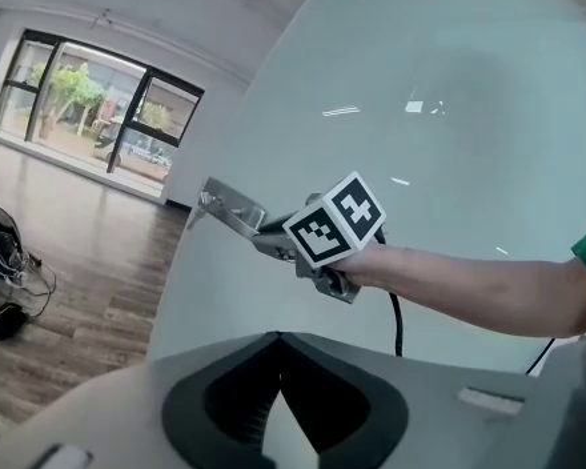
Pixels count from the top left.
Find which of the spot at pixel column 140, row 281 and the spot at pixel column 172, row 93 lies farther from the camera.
spot at pixel column 172, row 93
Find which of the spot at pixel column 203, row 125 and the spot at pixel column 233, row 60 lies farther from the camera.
spot at pixel column 203, row 125
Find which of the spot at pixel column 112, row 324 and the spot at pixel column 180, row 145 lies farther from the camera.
spot at pixel column 180, row 145
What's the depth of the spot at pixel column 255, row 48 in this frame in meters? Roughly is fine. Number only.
2.0
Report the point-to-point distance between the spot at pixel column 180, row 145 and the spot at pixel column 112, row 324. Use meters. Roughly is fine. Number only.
2.4
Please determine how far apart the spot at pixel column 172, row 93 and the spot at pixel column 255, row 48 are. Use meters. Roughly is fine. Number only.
1.3
